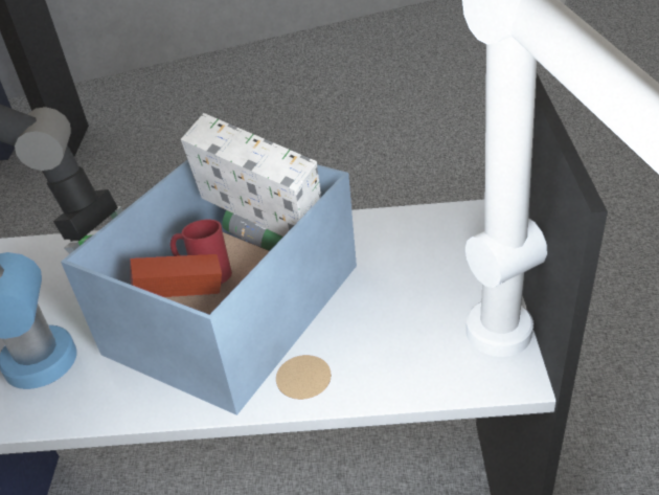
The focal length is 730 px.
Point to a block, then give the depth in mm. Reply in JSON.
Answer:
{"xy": [177, 275], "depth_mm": 1182}

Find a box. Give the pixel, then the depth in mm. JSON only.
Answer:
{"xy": [251, 175], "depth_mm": 1186}

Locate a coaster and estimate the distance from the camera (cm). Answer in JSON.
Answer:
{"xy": [303, 377], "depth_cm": 122.5}

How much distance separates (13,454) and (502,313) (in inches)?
53.11

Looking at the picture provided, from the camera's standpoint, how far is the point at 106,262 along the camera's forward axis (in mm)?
1253

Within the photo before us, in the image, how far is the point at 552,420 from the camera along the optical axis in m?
1.17

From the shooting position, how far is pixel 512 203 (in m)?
1.05

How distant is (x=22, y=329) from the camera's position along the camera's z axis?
3.905 ft

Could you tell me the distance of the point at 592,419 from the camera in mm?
2064

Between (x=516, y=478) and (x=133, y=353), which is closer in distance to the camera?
(x=133, y=353)

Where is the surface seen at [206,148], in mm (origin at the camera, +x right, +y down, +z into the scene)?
(-201, -163, 1206)

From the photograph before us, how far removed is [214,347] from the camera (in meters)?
1.08

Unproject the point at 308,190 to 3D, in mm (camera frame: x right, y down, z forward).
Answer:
(-35, -92, 1195)

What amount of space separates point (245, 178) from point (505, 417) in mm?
817

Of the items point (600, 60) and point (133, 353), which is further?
point (133, 353)

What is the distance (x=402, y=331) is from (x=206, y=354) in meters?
0.36

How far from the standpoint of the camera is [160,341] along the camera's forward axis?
116.3 cm

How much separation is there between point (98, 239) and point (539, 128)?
73.2 centimetres

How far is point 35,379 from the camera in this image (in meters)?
1.25

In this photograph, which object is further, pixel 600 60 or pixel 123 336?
pixel 123 336
